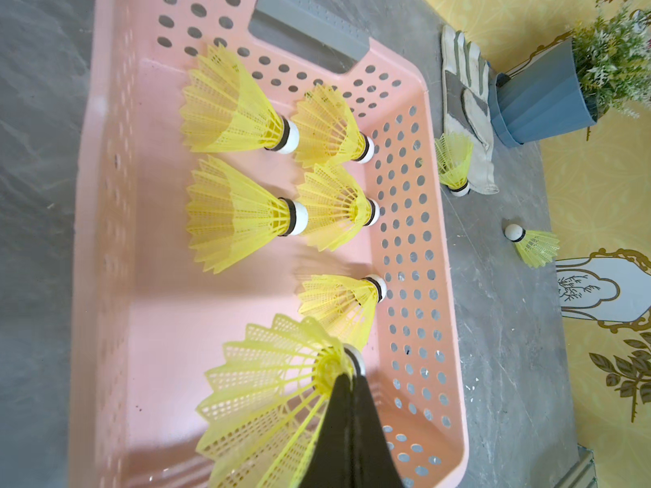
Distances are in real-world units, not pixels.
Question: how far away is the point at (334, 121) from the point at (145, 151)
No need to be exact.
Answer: The point at (145, 151) and the point at (334, 121) sit about 13 cm from each other.

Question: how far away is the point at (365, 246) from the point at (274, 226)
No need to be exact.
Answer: The point at (274, 226) and the point at (365, 246) sit about 11 cm from each other.

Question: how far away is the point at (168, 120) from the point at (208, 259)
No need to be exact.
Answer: The point at (208, 259) and the point at (168, 120) sit about 9 cm from each other.

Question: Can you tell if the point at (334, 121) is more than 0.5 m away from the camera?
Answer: nope

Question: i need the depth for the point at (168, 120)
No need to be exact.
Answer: Seen from the camera, the point at (168, 120) lies at a depth of 19 cm.

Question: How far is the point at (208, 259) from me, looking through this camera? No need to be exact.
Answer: From the lens, the point at (208, 259) is about 17 cm away.

